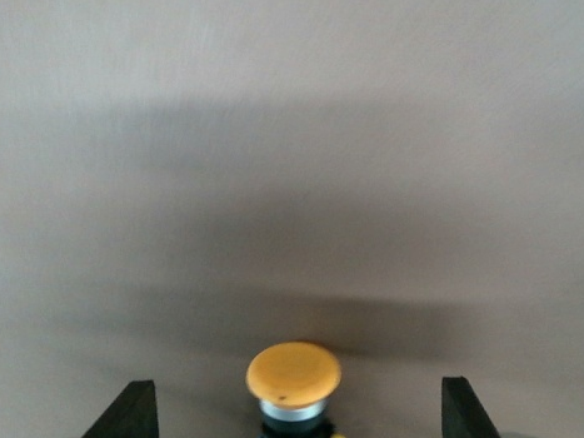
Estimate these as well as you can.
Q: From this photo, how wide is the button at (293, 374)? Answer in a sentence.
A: The span of the button at (293, 374) from edge to edge is 4.0 cm.
